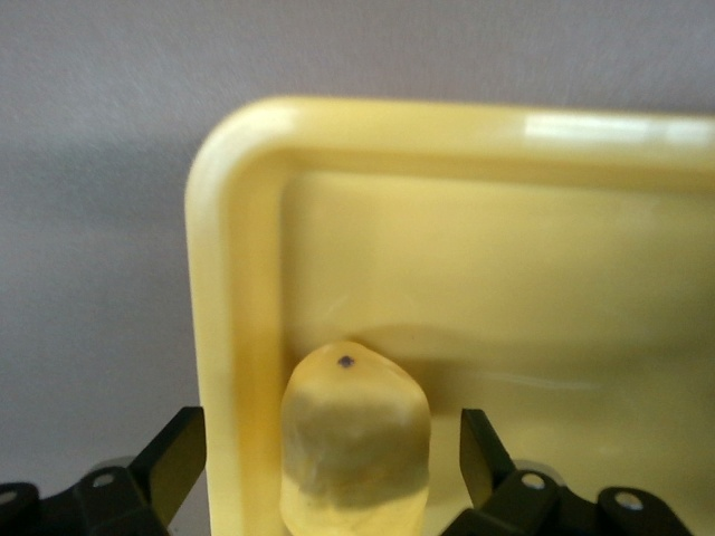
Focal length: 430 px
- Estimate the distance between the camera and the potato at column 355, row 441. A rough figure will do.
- approx. 145 mm
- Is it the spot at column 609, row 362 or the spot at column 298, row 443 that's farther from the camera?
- the spot at column 609, row 362
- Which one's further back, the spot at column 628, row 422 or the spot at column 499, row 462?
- the spot at column 628, row 422
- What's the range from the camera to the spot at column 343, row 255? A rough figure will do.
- approx. 173 mm
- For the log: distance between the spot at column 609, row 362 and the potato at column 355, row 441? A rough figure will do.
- approx. 108 mm
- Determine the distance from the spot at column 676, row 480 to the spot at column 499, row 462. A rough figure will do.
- approx. 126 mm
